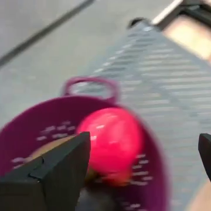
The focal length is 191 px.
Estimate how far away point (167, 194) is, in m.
0.151
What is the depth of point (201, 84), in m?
0.275
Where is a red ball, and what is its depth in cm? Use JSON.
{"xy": [109, 140], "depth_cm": 14.5}
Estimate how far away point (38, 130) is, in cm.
17.8
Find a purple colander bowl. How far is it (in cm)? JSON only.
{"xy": [9, 146], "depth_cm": 16.6}
